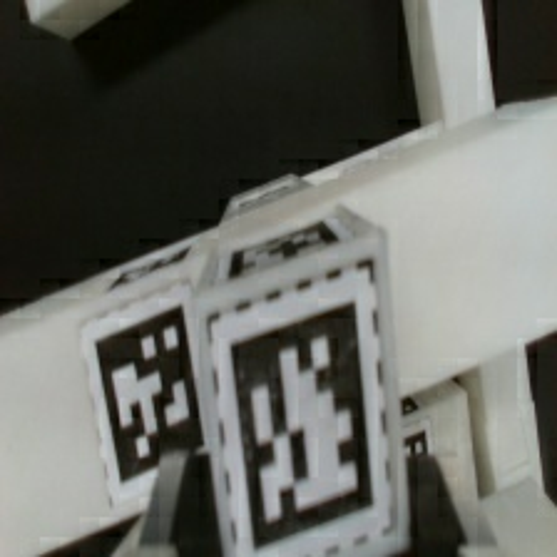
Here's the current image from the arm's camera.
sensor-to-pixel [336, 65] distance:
18.3cm
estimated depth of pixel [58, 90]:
18.5cm
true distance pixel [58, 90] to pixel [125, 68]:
3.2cm
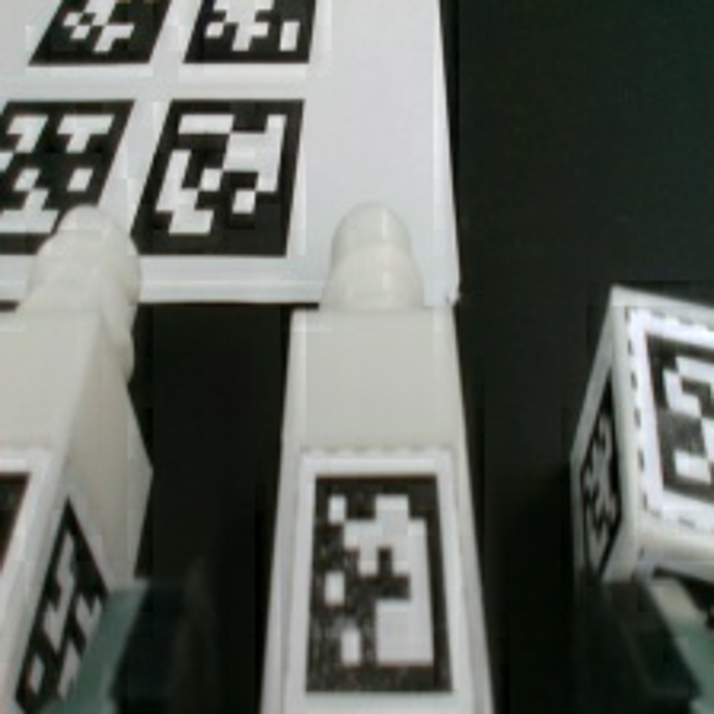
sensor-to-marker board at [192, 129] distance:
17.4cm
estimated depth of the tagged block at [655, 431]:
8.2cm
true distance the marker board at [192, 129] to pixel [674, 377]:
14.9cm
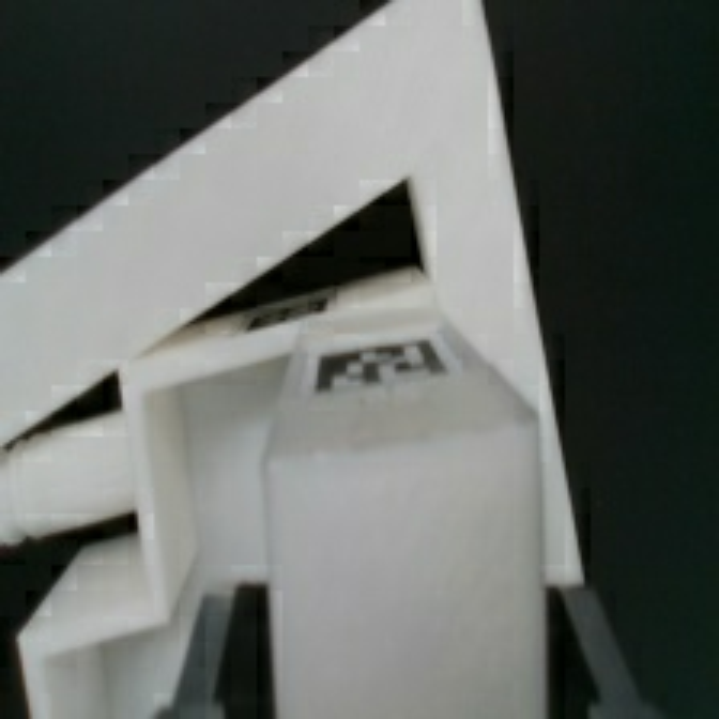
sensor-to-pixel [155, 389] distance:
12.8cm
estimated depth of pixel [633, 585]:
14.9cm
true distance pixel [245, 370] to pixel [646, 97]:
11.5cm
